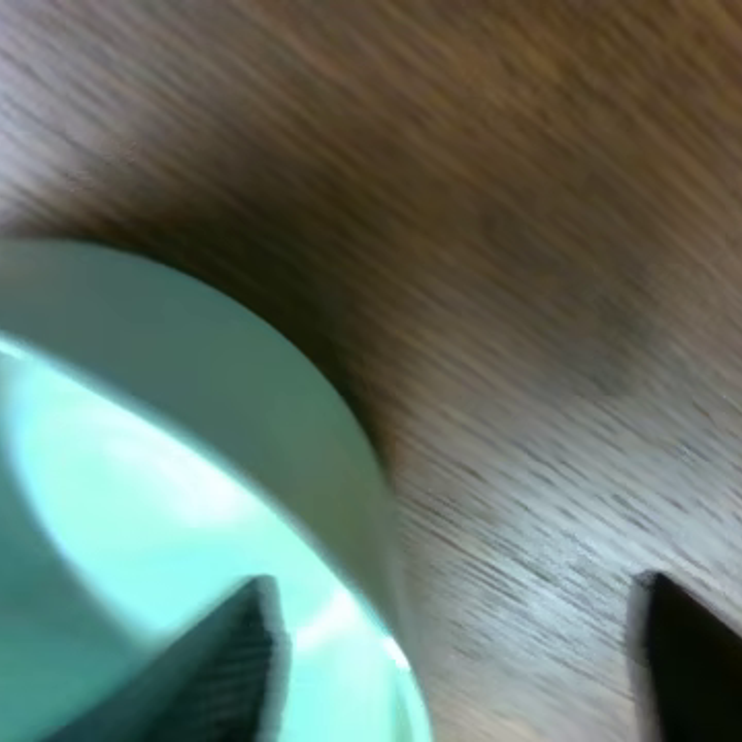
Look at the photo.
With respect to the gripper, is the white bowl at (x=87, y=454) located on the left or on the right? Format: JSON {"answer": "left"}
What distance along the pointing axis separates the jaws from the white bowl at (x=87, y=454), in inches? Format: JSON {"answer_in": 1.1}
